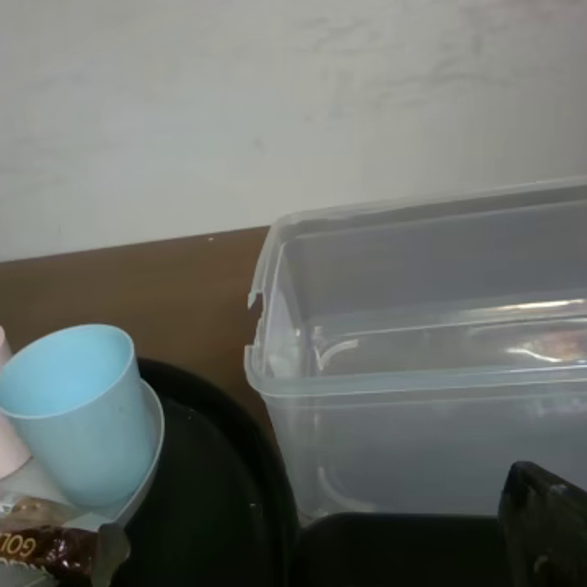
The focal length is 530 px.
Q1. How far the fingers are from the cup near (88, 406)?
A1. 6.9 inches

